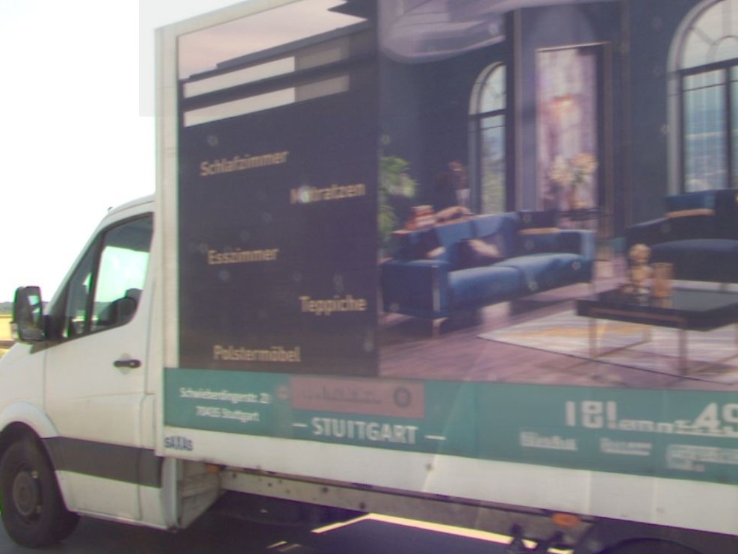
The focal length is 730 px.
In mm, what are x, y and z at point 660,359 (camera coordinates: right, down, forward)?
(993, 271, 2393)

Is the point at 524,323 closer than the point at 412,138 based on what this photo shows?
Yes

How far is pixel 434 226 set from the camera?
2994mm

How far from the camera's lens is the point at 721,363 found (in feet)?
7.44

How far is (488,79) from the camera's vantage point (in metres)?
2.88

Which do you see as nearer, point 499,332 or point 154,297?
point 499,332

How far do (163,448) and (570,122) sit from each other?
113 inches

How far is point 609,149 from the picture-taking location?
2537mm

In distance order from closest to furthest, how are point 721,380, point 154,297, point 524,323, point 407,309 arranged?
1. point 721,380
2. point 524,323
3. point 407,309
4. point 154,297

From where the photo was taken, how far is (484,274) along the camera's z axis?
9.38ft

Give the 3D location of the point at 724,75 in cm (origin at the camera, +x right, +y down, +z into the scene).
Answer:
(117, -64, 232)

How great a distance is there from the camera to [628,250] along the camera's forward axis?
2495mm

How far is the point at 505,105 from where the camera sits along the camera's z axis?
9.22 ft

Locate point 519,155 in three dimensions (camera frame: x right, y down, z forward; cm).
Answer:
(58, -45, 278)

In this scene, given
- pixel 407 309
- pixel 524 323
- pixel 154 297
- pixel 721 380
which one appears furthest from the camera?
pixel 154 297

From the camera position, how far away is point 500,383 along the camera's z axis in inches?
109

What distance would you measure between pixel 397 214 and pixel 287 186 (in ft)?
2.15

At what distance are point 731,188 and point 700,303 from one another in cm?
38

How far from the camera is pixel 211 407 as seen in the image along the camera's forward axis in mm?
4012

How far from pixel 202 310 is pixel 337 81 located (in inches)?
62.0

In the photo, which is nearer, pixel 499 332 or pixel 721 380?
pixel 721 380

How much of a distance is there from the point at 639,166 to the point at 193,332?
2642 mm

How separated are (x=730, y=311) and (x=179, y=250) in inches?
120
